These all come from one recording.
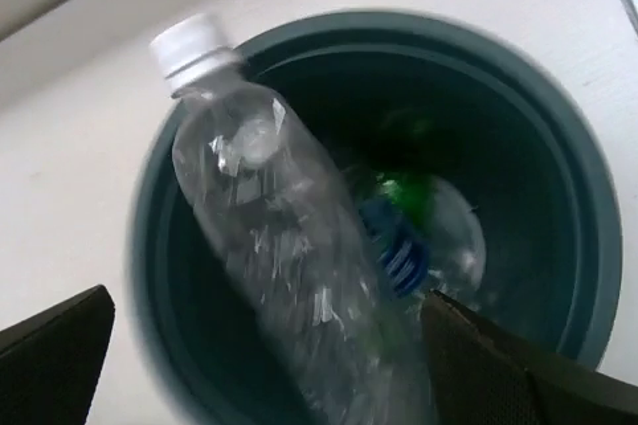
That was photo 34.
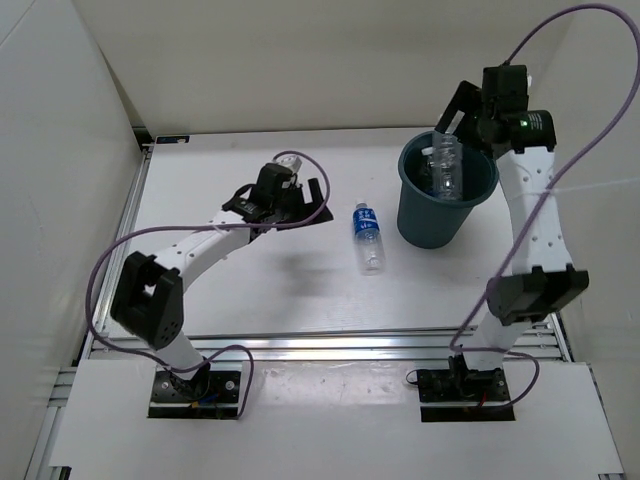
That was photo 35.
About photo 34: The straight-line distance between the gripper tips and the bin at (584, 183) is 14.8 centimeters.
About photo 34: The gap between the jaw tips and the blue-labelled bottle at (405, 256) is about 19.4 centimeters.
